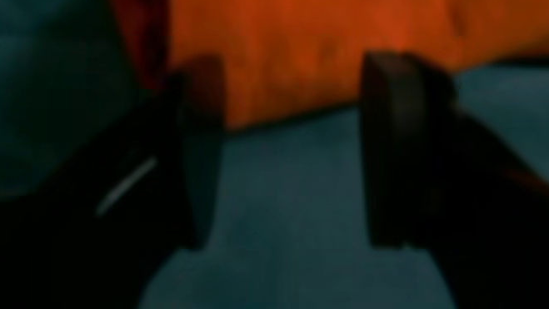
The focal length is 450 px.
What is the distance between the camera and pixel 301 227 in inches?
6.36

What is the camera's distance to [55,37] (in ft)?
0.498

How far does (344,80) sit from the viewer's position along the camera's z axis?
151 millimetres

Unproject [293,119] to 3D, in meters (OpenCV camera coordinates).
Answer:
(0.007, -0.013, 0.161)

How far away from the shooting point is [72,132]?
15.2 cm

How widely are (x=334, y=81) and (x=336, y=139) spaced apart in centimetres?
2.2

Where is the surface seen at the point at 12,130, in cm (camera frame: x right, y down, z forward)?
(-8.3, -0.8, 15.1)

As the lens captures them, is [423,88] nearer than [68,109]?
Yes

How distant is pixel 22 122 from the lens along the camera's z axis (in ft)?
0.495

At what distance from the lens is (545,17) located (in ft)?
0.518

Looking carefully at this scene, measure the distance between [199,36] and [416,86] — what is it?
81 mm

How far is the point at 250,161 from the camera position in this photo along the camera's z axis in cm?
15.9

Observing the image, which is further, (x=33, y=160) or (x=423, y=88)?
(x=33, y=160)

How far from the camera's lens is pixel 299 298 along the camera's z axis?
16.2cm

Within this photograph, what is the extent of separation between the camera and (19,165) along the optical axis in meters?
0.151

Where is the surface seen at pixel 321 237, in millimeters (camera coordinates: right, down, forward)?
(17, 29, 162)

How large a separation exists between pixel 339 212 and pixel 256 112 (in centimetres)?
4.7

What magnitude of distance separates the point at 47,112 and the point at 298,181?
3.37 inches

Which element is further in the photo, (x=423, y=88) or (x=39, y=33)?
(x=39, y=33)

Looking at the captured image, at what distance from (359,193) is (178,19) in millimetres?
86

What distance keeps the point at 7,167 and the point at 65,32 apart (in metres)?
0.047
